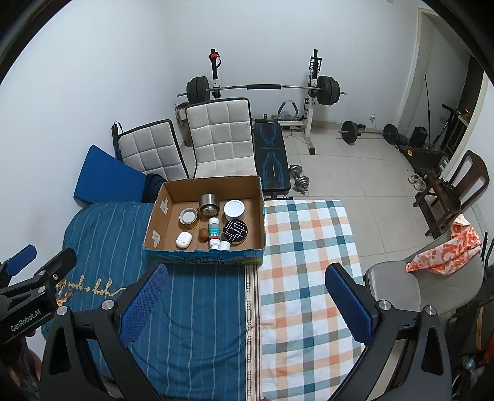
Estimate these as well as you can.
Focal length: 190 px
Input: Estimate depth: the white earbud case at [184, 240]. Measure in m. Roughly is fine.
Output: 0.56 meters
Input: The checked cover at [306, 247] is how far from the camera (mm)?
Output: 543 millimeters
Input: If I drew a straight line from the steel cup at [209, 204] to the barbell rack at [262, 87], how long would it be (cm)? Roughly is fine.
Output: 145 centimeters
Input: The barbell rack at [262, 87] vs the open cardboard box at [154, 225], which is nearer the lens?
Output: the open cardboard box
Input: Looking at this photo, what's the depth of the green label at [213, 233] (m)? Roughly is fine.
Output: 0.56 meters
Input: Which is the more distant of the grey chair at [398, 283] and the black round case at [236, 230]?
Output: the grey chair
